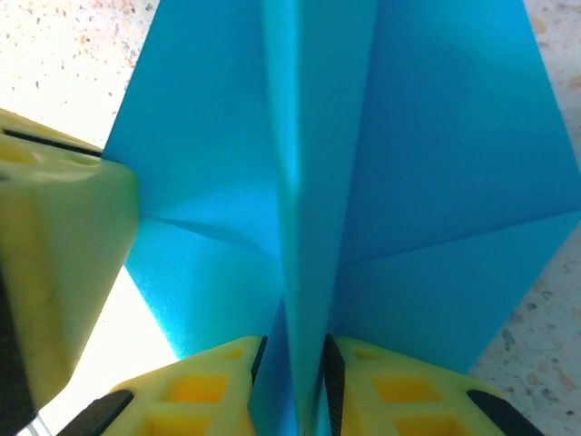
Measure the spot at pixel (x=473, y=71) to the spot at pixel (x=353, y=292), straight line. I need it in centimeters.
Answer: approx 5.4 centimeters
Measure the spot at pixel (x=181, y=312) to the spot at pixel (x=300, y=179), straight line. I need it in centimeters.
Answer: approx 4.6 centimeters
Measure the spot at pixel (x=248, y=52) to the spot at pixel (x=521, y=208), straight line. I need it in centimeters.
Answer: approx 6.3 centimeters
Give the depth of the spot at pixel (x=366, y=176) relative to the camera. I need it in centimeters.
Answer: That's 8.1 centimeters.
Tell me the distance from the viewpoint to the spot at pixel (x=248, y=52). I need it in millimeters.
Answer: Maybe 75 millimeters.
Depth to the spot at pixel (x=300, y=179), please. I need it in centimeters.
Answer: 7.6 centimeters or so.
